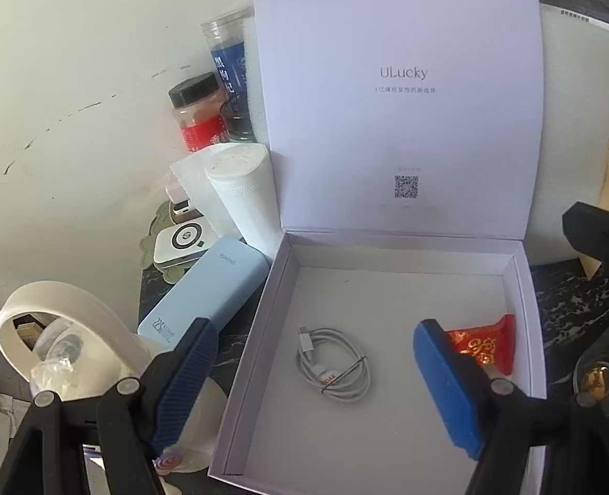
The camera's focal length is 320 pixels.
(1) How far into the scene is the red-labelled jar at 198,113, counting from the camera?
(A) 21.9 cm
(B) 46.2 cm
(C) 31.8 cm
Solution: C
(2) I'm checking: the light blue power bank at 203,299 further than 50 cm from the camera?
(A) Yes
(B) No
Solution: B
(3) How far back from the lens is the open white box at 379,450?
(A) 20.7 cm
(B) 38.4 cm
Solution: A
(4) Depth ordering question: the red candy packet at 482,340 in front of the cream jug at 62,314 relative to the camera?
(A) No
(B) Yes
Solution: A
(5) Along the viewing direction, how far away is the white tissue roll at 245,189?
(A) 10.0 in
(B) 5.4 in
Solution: A
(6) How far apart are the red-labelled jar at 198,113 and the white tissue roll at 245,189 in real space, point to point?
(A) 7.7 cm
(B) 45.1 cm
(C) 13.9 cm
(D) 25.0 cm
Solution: C
